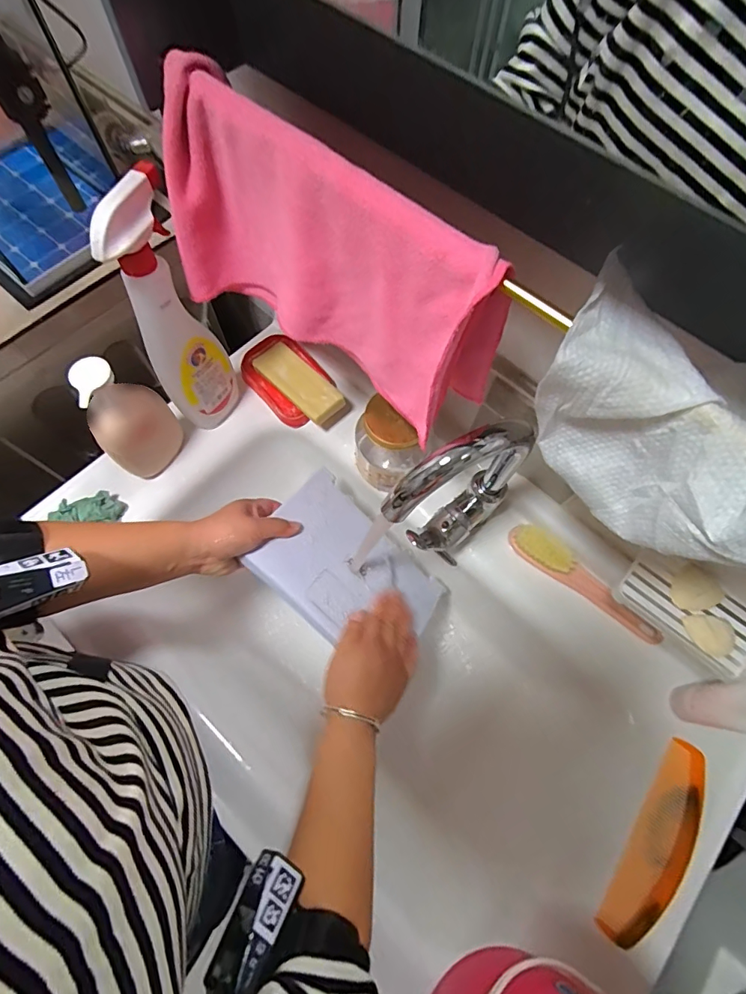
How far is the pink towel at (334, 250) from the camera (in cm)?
36.7
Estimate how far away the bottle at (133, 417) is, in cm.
50.5
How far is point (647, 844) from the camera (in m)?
0.448
